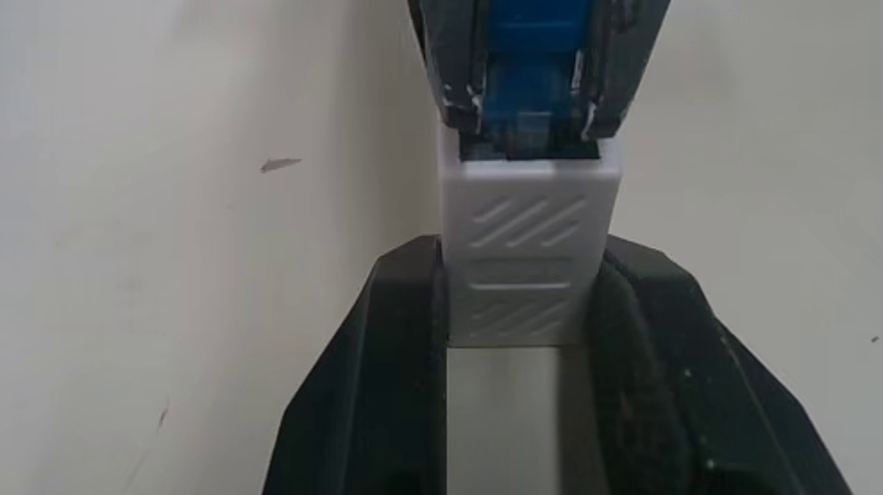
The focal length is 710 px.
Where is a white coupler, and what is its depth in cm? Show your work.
Position in the image: (524, 233)
Endpoints: (442, 238), (605, 238)
Apparent span = 605 - 442 = 163 px
Actual span ≈ 1.8 cm
Depth = focal length * actual span / apparent span = 710 * 1.8 / 163 = 7.8 cm
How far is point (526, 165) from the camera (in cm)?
7.5
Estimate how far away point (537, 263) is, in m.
0.083
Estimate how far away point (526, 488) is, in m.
0.095
